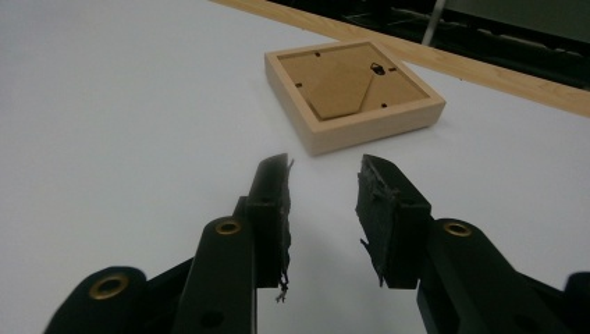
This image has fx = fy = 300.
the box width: 120 mm.
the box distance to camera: 243 mm.
